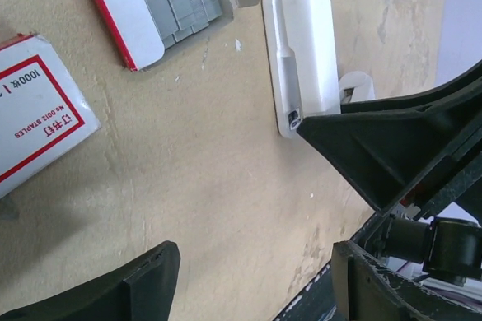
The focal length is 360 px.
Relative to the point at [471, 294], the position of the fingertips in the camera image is higher.
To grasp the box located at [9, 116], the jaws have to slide left.
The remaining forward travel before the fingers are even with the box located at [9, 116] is 0.01 m.
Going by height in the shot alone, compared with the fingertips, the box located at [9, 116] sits higher.
